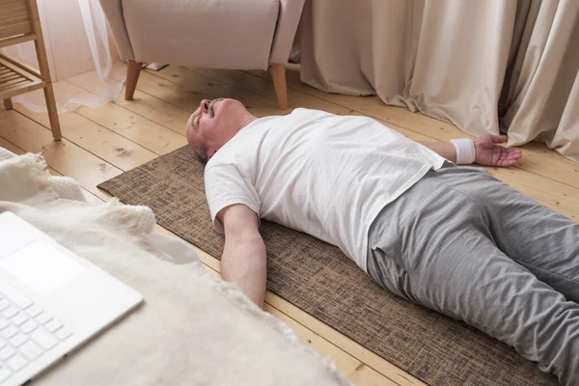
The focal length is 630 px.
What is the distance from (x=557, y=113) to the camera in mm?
2299

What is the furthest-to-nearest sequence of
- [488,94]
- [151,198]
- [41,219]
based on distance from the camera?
[488,94] > [151,198] > [41,219]

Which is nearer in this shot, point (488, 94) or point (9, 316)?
point (9, 316)

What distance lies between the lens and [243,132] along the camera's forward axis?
6.05 ft

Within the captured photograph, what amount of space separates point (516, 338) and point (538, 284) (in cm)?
12

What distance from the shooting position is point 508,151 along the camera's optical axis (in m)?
2.17

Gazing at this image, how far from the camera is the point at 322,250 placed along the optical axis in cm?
174

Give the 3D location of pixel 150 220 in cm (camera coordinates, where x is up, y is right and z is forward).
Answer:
(-4, -21, 93)

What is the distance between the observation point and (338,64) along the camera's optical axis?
2.76 meters

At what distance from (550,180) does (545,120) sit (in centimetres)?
30

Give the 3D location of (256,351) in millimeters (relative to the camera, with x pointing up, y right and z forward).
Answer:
(-167, -35, 659)

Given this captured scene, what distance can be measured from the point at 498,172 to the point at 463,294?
0.91 m

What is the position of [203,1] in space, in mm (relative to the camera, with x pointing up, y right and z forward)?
(713, -321, 2332)

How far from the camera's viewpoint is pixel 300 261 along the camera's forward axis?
1704 mm

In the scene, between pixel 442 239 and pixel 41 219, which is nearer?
pixel 41 219

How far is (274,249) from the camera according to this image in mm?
1743

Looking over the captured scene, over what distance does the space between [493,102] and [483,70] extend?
13cm

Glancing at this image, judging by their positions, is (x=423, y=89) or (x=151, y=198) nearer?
(x=151, y=198)

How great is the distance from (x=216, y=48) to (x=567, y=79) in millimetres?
1293

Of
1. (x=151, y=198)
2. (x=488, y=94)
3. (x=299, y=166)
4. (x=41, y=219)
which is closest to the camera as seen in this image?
(x=41, y=219)

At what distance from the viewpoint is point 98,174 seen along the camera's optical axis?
2.11m

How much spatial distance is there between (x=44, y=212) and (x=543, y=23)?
186 cm

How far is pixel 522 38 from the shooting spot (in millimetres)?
2316
